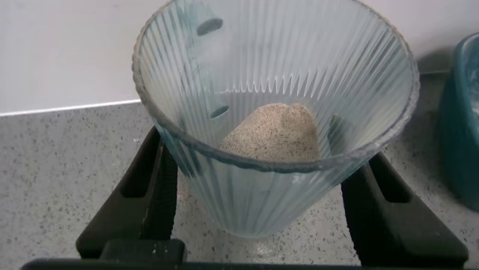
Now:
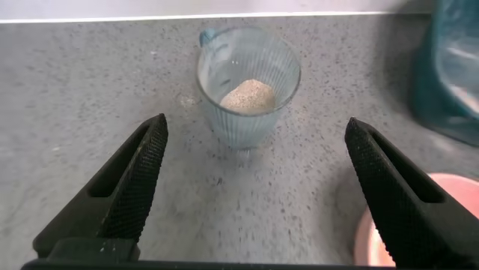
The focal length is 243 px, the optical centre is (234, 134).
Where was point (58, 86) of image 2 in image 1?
[22, 188]
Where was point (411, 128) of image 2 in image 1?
[457, 214]
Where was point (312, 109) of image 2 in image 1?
[326, 197]
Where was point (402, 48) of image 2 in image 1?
[418, 112]
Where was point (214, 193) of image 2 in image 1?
out of view
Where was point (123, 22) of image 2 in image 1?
[106, 108]
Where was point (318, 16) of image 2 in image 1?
hidden
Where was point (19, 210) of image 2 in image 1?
out of view
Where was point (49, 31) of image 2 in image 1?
[25, 124]
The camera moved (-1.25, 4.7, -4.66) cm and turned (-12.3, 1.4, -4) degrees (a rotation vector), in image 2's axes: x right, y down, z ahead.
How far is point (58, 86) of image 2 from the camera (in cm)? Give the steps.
In image 1: (22, 188)
Lens distortion: small
Corrected for the turn = (22, 188) rotated by (12.3, -1.4, 4) degrees = (14, 121)
Parallax in x = 14 − 58 = -44 px
Pixels from centre = 14 − 234 = -220 px
Depth = (focal length × move right − pixels from centre × move ahead) / parallax = (243 × (-1.25) − (-220) × (-4.66)) / (-44) = (-303.75 − 1025.2) / (-44) = -1328.95 / (-44) = 30.2 cm
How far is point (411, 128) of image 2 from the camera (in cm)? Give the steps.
In image 1: (457, 214)
Lens distortion: small
Corrected for the turn = (457, 214) rotated by (12.3, -1.4, 4) degrees = (432, 172)
Parallax in y = 172 − 128 = 44 px
Pixels from centre = 172 − 134 = 38 px
Depth = (focal length × move down − pixels from centre × move ahead) / parallax = (243 × 4.7 − 38 × (-4.66)) / 44 = (1142.1 − (-177.08)) / 44 = 1319.18 / 44 = 30.0 cm
